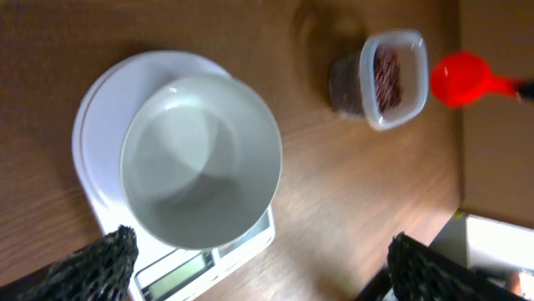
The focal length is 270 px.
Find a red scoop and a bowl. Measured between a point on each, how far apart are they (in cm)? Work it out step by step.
Red scoop: pixel (464, 79), depth ≈ 31.4 cm
Bowl: pixel (201, 154), depth ≈ 22.4 cm
Difference in the image plane ≈ 29.8 cm
Depth difference = 31.4 - 22.4 = 9.0 cm
Straight-line distance = √(difference in the image plane² + depth difference²) = √(29.8² + 9.0²) = 31.1 cm
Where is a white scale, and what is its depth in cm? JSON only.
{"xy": [177, 272], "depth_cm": 24.2}
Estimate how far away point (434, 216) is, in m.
0.66
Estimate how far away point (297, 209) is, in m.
0.36
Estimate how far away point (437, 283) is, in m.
0.07
